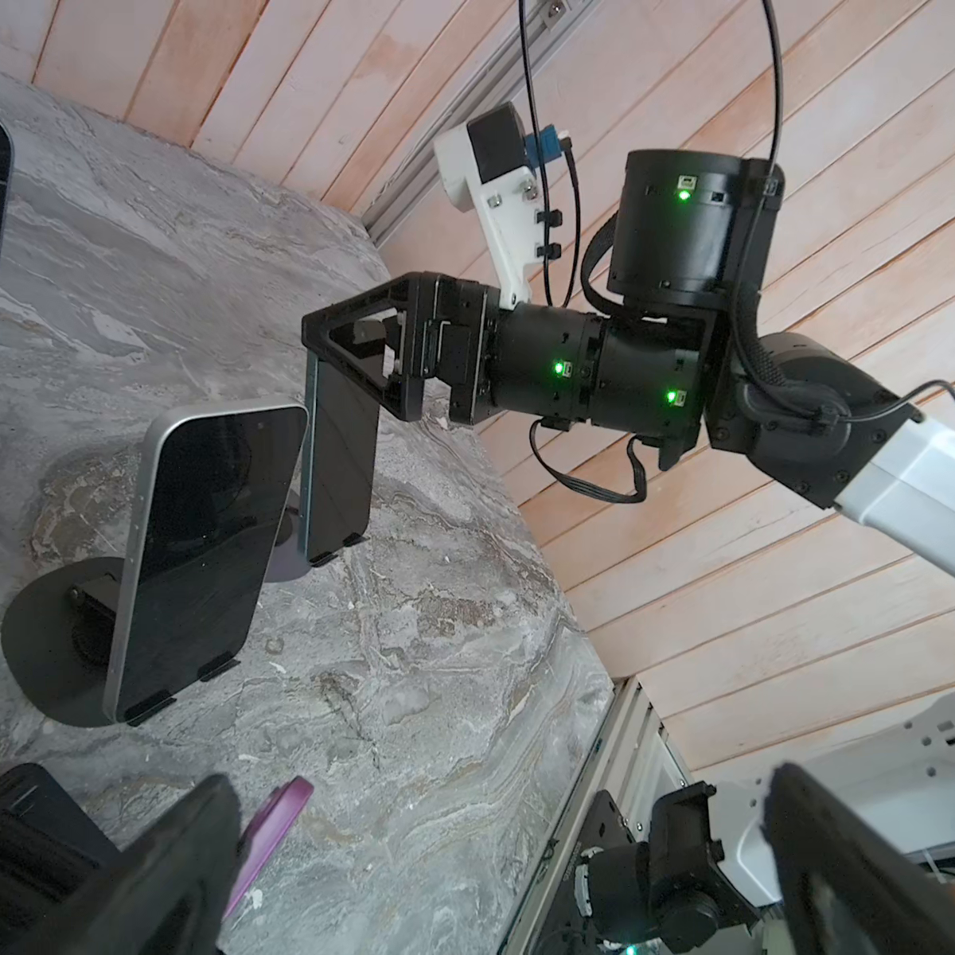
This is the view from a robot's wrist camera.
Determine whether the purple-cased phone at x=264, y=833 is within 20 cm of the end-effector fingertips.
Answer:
yes
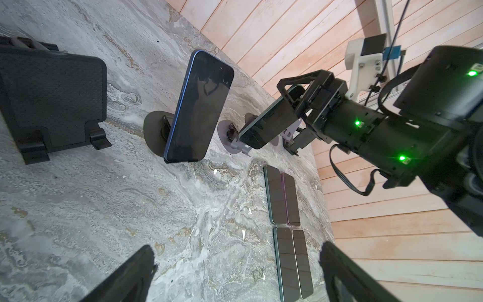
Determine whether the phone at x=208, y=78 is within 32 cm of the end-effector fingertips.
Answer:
yes
